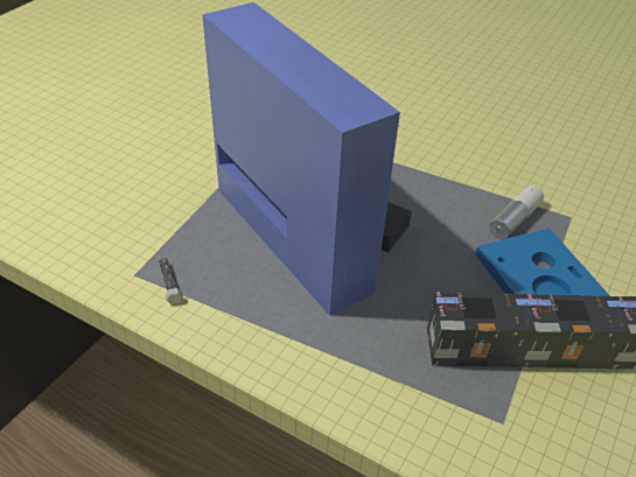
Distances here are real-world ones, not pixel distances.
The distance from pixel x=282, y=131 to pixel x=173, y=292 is 16.1 cm.
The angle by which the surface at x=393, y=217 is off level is 0°.
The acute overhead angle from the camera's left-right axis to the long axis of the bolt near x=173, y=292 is 69°.
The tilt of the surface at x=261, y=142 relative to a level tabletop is 90°.
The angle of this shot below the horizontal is 43°.
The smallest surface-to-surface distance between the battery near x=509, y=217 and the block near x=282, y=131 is 13.7 cm.
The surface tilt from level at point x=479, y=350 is 90°.
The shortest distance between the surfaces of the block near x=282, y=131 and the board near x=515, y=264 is 10.6 cm.
